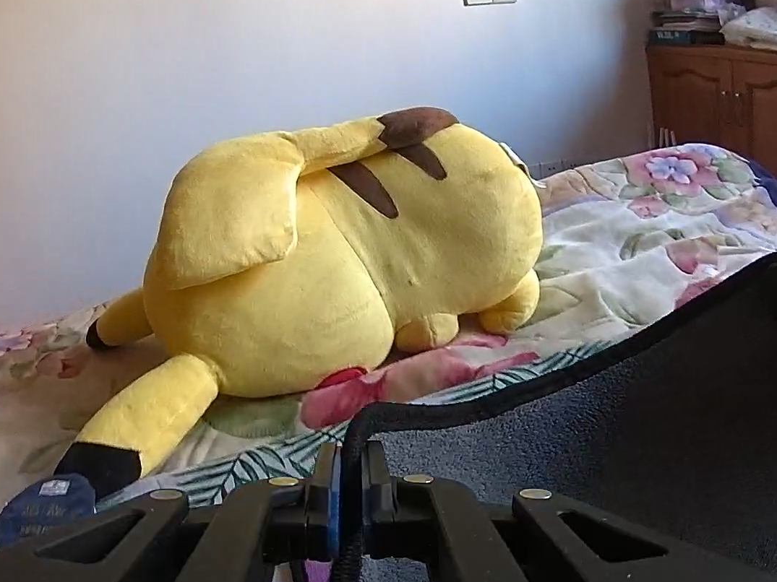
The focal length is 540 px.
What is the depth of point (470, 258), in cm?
45.8
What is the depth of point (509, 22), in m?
1.312
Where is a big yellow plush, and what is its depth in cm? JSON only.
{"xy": [307, 252], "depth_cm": 42.4}
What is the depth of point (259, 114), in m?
1.304
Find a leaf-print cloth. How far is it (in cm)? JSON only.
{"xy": [640, 232], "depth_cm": 62.1}
